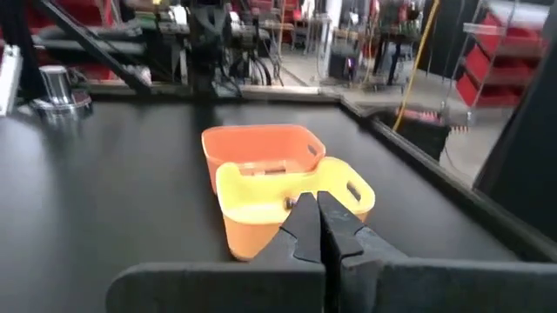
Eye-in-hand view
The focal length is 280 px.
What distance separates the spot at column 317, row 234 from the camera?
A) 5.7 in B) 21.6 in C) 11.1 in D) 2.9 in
D

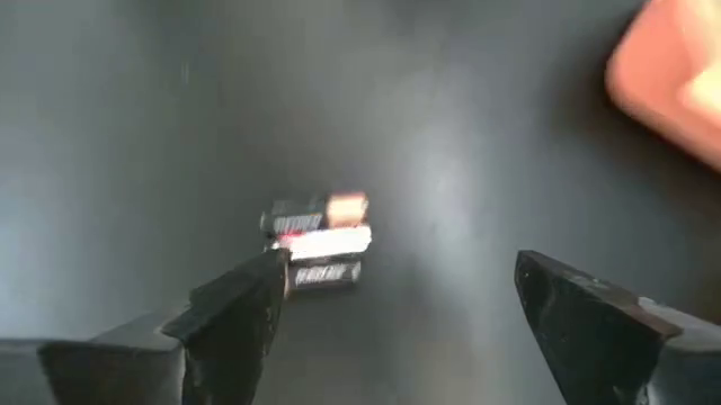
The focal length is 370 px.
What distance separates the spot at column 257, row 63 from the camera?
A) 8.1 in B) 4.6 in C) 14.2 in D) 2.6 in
A

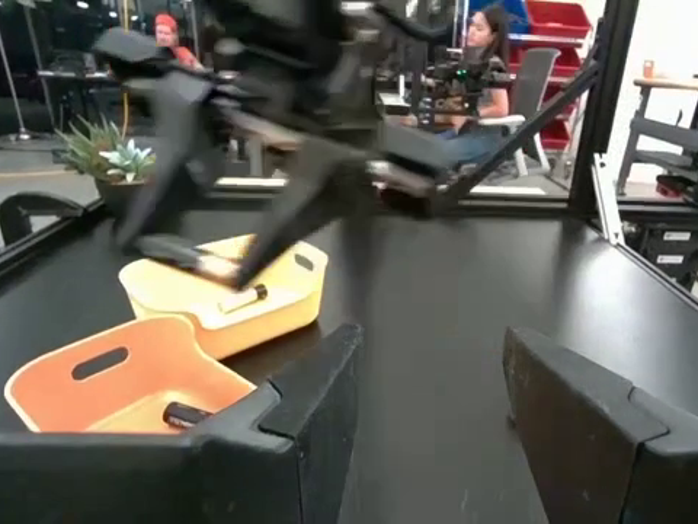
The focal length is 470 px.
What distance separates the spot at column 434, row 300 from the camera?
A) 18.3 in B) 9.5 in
A

